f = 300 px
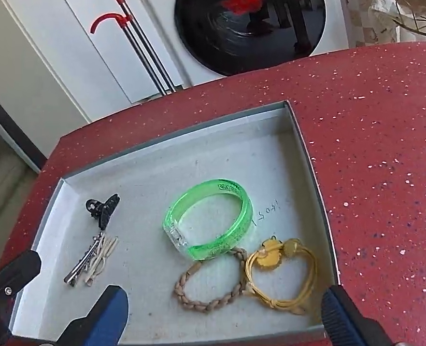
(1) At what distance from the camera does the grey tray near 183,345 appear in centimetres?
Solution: 15.1 cm
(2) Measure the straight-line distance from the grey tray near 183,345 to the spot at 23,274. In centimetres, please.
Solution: 10.7 cm
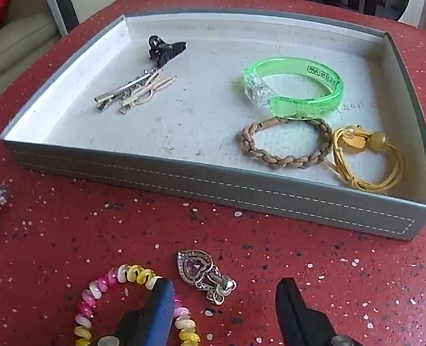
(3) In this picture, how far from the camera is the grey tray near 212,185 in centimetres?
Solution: 15.3 cm
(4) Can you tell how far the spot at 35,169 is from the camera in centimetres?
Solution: 20.6 cm
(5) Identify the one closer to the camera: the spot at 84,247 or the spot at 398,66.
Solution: the spot at 84,247
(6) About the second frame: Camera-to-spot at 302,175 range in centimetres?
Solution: 17.3 cm
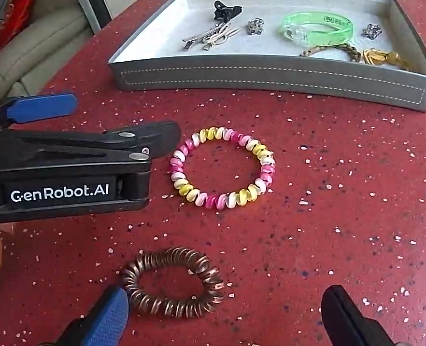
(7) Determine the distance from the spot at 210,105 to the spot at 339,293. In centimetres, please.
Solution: 18.8 cm
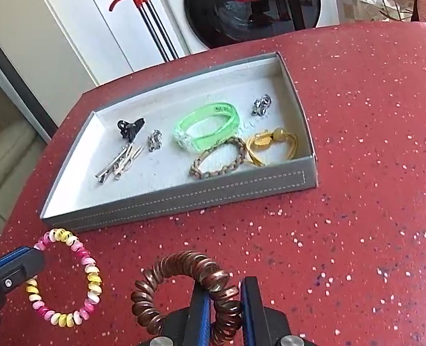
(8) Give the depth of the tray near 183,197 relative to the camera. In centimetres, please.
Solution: 25.5 cm
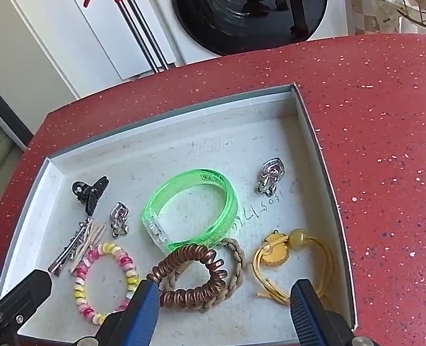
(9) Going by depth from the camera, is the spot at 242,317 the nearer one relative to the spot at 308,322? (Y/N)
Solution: N
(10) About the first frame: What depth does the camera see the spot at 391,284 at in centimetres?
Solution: 15.9 cm
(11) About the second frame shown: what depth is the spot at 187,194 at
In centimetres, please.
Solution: 17.0 cm
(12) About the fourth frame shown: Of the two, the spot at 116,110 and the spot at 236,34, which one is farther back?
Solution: the spot at 236,34
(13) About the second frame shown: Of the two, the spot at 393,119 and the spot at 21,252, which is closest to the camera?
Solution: the spot at 21,252
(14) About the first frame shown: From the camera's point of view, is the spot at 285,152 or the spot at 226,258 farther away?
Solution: the spot at 285,152
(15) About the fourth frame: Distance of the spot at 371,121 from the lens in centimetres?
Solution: 27.6 cm
